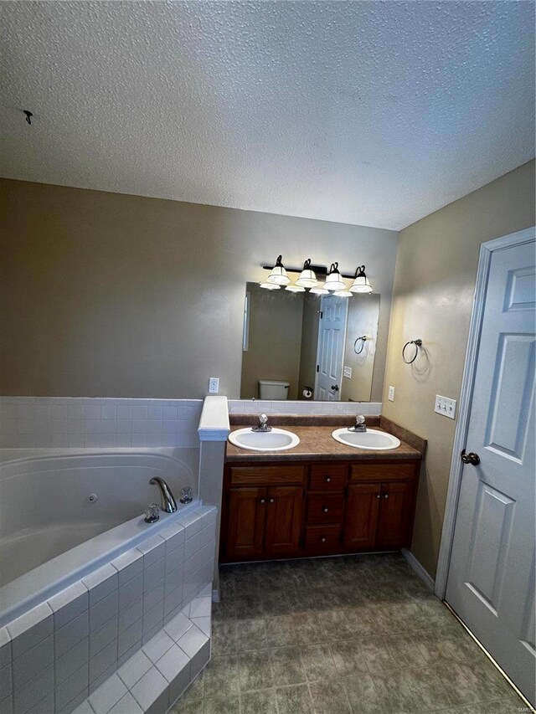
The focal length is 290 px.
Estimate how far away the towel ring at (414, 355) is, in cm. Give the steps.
Edges: (419, 338), (405, 364)
True span ≈ 20.6 cm
Apparent span = √((419 - 405)² + (364 - 338)²) = 30 px
Depth = focal length × true span / apparent span = 290 × 20.6 / 30 = 199.1 cm
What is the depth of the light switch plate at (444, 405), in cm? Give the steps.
Edges: (434, 404), (455, 410)
True span ≈ 13.8 cm
Apparent span = √((455 - 434)² + (410 - 404)²) = 22 px
Depth = focal length × true span / apparent span = 290 × 13.8 / 22 = 181.9 cm
